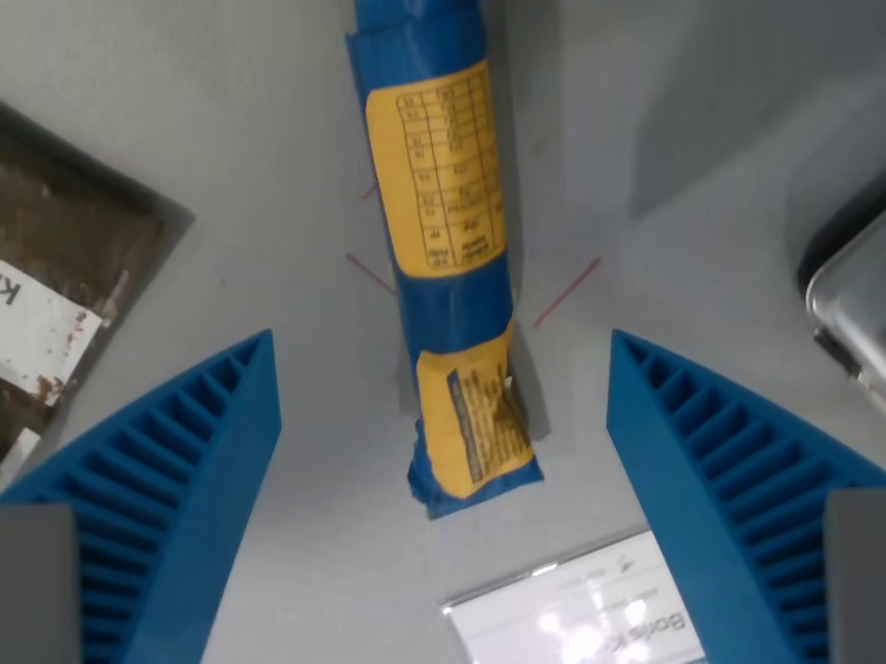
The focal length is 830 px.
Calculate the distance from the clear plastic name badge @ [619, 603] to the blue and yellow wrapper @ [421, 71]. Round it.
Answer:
0.20 m
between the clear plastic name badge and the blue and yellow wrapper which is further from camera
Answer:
I'd go with the clear plastic name badge.
